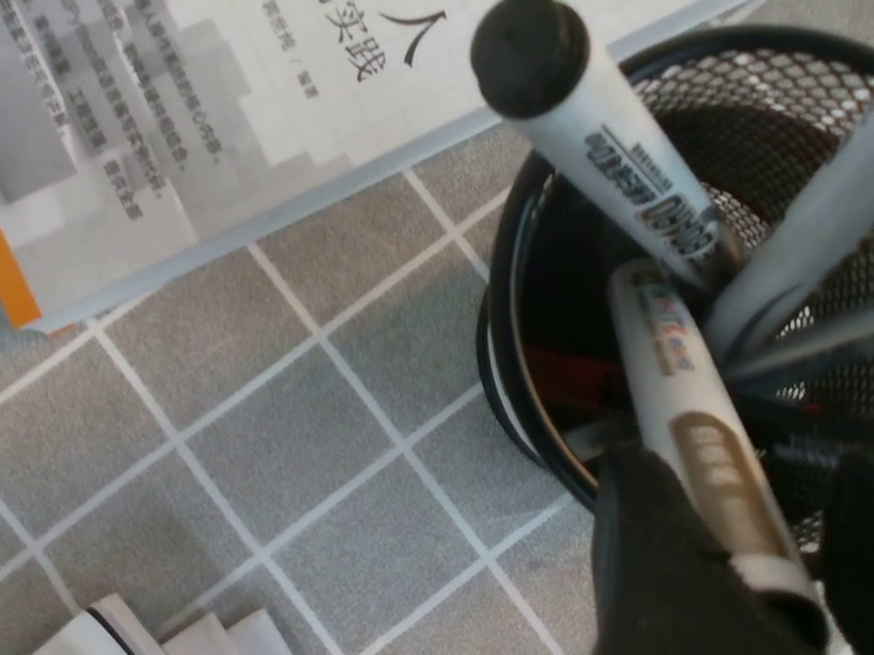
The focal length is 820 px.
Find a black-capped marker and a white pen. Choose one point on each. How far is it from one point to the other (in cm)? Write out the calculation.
Black-capped marker: pixel (601, 123), depth: about 11.3 cm
White pen: pixel (697, 437), depth: about 12.9 cm
Gap across the image: about 4.8 cm
Depth gap = 12.9 - 11.3 = 1.6 cm
Total distance = sqrt(gap across the image^2 + depth gap^2) = sqrt(4.8^2 + 1.6^2) = 5.1 cm
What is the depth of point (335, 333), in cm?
23.3
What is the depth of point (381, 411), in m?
0.231
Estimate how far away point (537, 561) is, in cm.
22.8
